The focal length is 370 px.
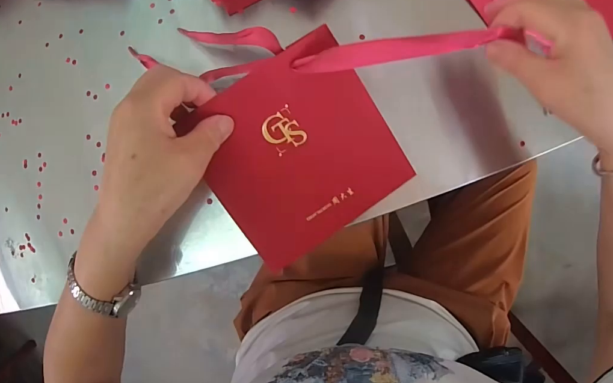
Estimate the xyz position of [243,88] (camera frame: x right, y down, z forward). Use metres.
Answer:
(-0.047, -0.074, 0.257)

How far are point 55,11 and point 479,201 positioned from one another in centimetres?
59.9

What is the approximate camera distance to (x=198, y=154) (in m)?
0.23

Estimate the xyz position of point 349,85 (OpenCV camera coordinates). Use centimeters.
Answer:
(3.2, -7.9, 26.5)

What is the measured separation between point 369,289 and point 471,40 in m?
0.29

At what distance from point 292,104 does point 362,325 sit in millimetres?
227

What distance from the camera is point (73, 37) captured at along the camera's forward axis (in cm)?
30.0

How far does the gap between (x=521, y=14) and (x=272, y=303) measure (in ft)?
1.30

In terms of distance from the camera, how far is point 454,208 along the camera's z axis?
501 mm

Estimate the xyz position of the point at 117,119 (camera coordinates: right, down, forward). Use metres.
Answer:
(-0.121, -0.042, 0.208)

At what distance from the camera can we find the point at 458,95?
1.267 feet

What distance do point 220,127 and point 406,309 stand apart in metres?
0.28

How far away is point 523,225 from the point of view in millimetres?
469

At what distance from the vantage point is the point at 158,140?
21.3 centimetres

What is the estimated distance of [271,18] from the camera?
0.33 metres

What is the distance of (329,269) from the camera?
1.453 feet

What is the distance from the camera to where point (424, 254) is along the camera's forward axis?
0.50 m
